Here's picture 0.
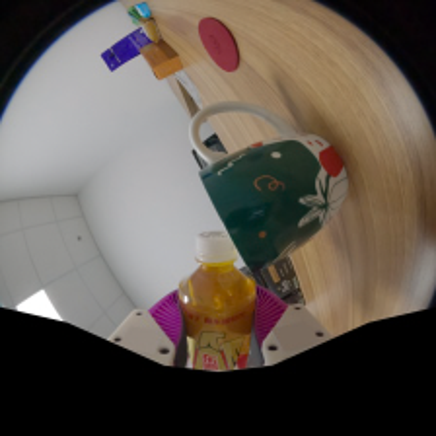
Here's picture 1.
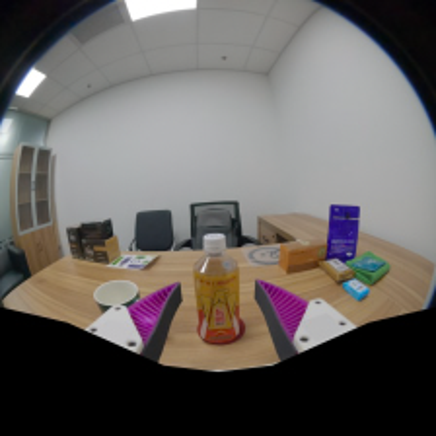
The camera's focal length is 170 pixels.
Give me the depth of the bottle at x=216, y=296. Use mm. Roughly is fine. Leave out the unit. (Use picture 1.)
209
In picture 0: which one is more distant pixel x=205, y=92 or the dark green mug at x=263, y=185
pixel x=205, y=92
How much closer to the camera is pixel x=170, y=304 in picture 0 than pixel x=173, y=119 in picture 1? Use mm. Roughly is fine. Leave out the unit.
1474
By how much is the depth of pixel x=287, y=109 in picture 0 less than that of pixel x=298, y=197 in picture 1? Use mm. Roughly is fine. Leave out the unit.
1414
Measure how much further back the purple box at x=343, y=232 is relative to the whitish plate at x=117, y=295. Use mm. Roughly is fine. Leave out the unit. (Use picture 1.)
197
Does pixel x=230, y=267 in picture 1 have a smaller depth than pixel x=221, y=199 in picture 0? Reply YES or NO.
NO.
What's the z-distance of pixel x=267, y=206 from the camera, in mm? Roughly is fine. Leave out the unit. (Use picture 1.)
1810
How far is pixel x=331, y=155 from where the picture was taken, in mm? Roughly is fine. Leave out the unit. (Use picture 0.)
89
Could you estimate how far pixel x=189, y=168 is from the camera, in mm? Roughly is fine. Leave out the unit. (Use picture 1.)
1675
